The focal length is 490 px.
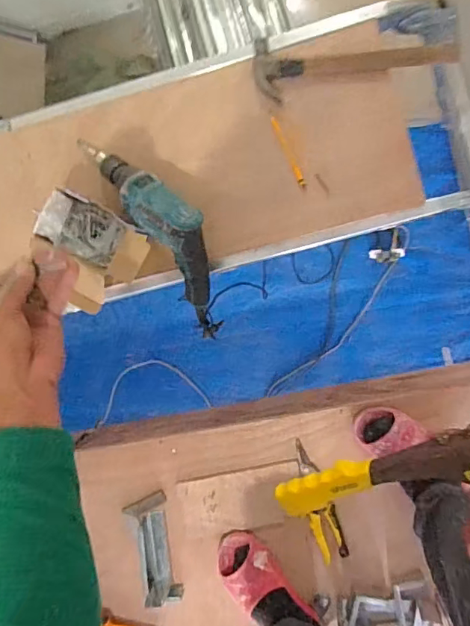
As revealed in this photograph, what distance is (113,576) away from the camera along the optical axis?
1.158 meters

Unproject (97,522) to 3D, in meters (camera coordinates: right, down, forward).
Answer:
(-0.298, 0.455, 1.154)

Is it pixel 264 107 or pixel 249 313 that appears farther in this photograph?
pixel 249 313

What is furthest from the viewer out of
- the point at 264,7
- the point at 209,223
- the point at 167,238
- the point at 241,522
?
the point at 264,7

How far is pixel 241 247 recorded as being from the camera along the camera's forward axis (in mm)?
803

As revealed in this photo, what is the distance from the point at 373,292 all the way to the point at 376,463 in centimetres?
137.1

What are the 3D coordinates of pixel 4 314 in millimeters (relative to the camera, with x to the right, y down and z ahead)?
(-215, -1, 478)

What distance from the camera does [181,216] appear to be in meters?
0.701

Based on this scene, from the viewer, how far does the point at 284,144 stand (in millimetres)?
765

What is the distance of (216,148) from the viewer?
79.4 centimetres

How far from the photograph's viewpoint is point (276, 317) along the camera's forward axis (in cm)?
179.3

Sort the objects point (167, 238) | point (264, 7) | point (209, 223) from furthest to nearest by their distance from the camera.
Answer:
point (264, 7)
point (209, 223)
point (167, 238)

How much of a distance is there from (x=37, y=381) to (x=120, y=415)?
4.422 feet

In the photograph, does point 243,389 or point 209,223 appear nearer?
point 209,223

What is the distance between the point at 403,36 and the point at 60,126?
613mm

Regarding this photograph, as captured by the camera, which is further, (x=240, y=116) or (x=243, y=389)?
(x=243, y=389)

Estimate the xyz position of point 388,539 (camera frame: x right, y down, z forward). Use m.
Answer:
(0.334, 0.483, 1.090)

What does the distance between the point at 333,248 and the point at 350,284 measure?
0.149 metres

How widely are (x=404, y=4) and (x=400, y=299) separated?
1.143 meters

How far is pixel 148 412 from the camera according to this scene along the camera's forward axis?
181.8 centimetres

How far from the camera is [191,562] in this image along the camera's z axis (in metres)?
1.134

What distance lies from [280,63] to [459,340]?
4.253ft

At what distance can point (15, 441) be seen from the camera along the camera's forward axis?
0.454 m
